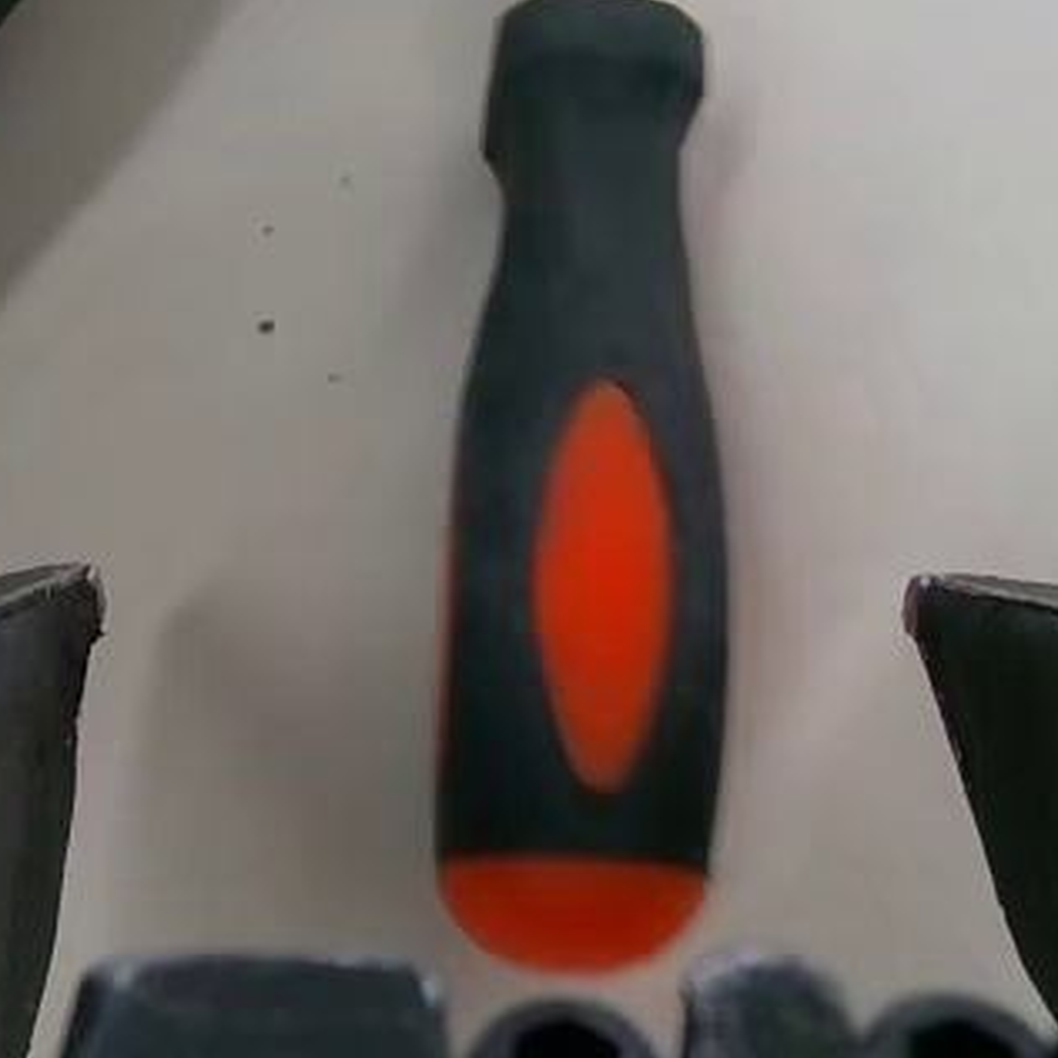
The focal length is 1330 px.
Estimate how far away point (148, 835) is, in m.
0.113
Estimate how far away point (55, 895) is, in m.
0.089
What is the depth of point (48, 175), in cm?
13.1
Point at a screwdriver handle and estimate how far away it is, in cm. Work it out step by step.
Pixel: (584, 530)
Edges: (456, 474), (717, 486)
Size in pixels = √((717 − 456)² + (486 − 474)²) = 261 px
True size ≈ 2.3 cm
Distance from the camera = focal length × true size / size in pixels = 1330 × 2.3 / 261 = 11.7 cm
